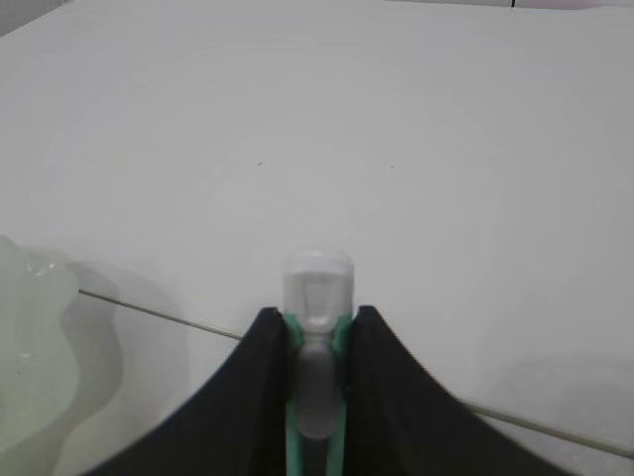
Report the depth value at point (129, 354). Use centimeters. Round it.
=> ~30cm
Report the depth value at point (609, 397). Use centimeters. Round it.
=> ~26cm
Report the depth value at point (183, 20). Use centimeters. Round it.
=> ~72cm
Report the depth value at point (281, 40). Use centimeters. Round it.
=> ~63cm
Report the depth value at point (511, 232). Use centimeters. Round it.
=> ~35cm
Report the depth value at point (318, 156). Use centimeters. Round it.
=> ~44cm
